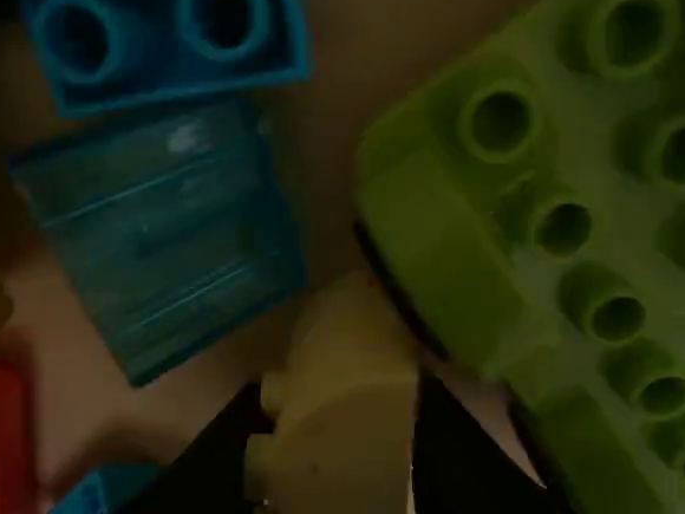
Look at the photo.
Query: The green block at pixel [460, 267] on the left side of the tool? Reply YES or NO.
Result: NO.
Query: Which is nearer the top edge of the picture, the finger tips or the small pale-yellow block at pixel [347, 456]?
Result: The finger tips.
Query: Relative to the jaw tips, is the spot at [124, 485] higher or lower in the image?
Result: Lower.
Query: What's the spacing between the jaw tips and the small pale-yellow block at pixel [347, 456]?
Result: 0.030 m.
